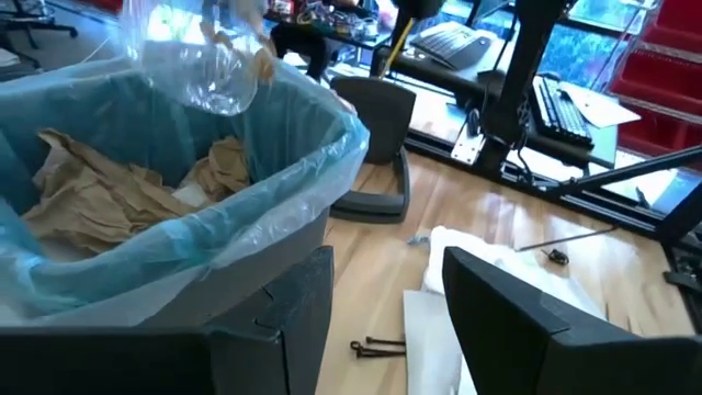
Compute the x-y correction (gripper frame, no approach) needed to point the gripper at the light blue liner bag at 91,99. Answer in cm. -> left: 20.8 and up: 3.7
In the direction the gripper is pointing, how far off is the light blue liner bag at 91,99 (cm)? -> 17.7
